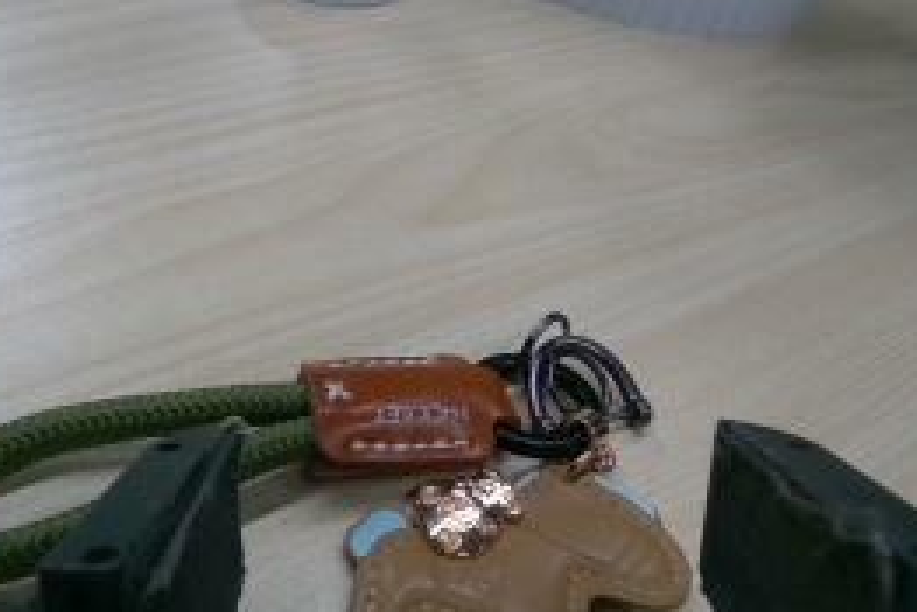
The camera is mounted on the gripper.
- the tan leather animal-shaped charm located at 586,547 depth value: 0.128 meters.
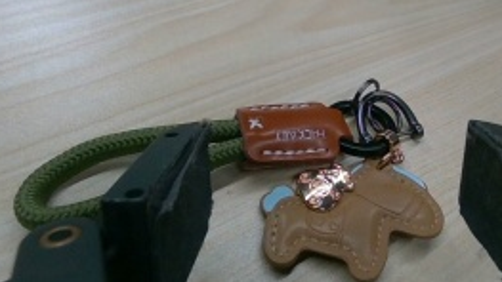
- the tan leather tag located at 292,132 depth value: 0.138 meters.
